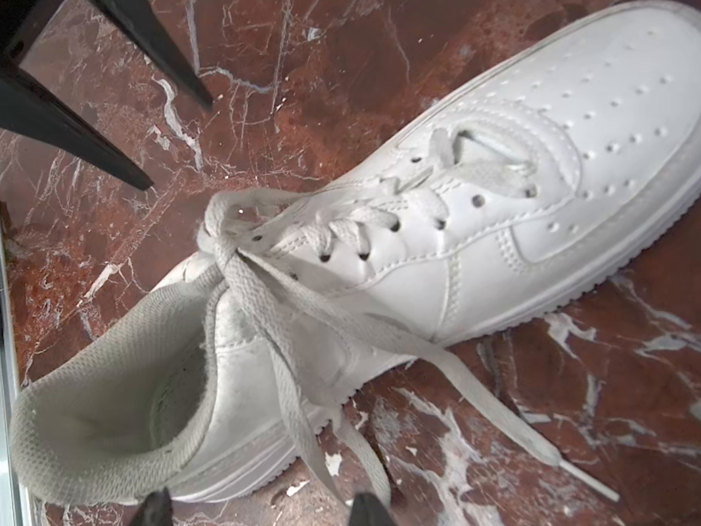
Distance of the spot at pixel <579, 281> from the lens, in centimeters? 18.0
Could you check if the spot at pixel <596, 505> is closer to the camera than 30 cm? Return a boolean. True
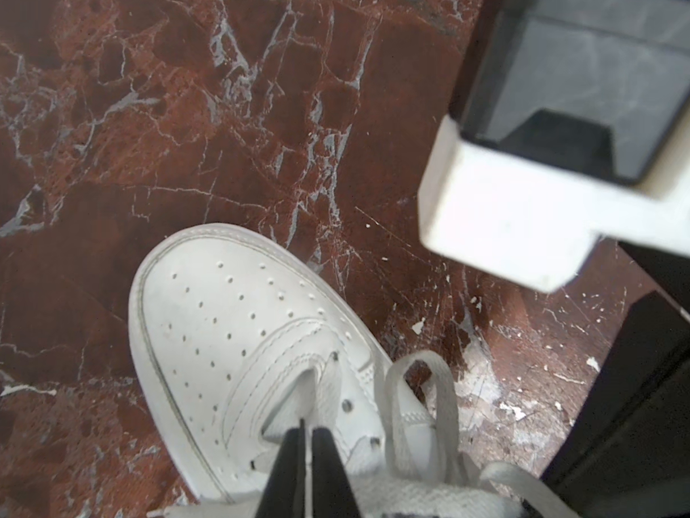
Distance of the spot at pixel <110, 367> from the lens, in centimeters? 18.5
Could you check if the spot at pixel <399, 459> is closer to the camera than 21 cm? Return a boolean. True
